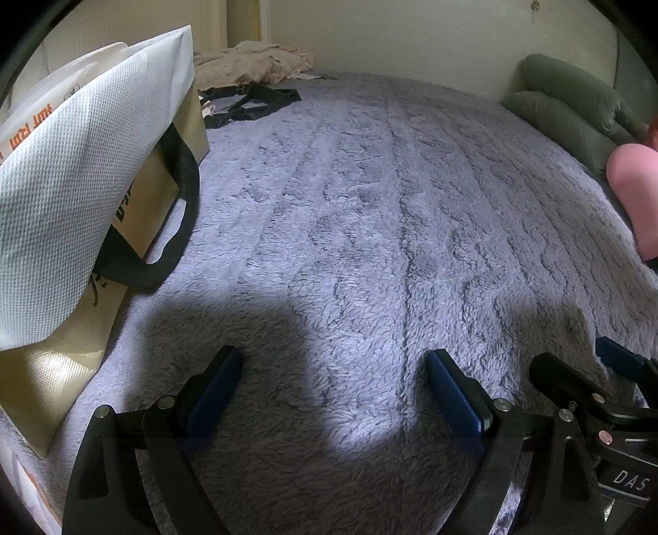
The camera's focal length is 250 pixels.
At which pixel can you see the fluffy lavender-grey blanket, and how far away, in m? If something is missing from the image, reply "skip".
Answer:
(370,206), 0.175 m
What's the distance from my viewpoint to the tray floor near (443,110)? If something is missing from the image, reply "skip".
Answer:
skip
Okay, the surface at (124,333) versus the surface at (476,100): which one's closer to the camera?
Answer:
the surface at (124,333)
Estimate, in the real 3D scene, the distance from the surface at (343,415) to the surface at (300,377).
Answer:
about 0.025 m
